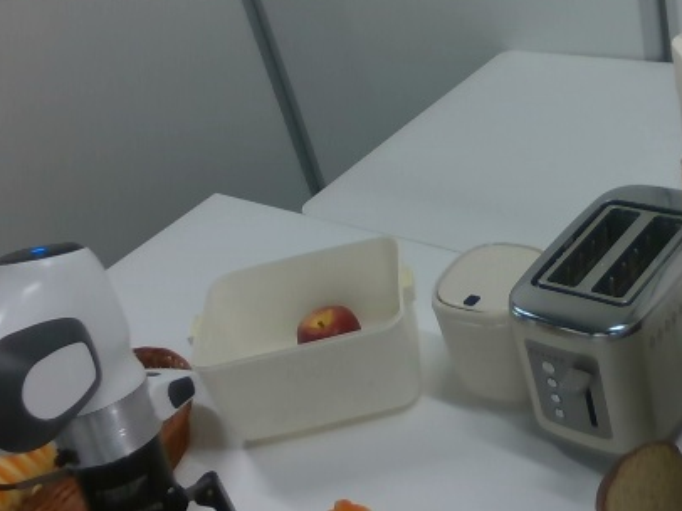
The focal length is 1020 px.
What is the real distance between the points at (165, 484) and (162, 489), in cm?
0.6
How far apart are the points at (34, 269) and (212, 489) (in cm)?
25.4
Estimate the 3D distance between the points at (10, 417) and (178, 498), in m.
0.21
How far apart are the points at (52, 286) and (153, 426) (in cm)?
15.4
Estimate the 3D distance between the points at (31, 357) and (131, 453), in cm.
15.8
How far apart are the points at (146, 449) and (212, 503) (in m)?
0.08
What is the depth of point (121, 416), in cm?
83.0
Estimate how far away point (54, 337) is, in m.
0.76
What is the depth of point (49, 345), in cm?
74.8
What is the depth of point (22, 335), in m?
0.74
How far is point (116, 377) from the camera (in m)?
0.83
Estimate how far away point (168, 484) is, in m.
0.88
